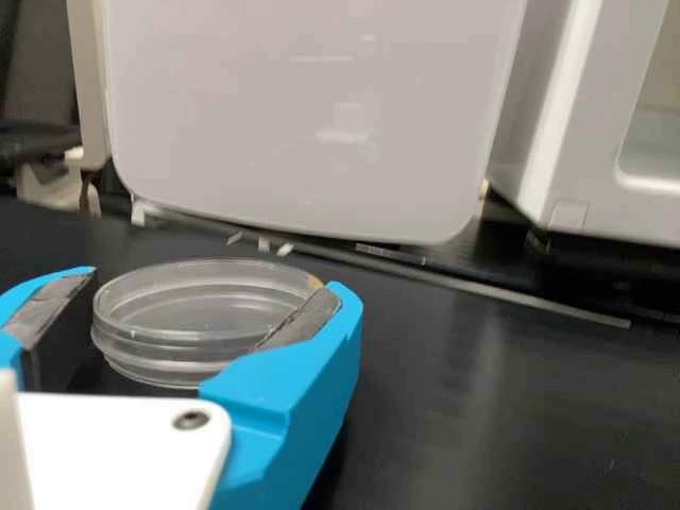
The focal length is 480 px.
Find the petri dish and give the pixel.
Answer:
(203, 308)

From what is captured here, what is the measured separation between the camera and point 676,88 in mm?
502
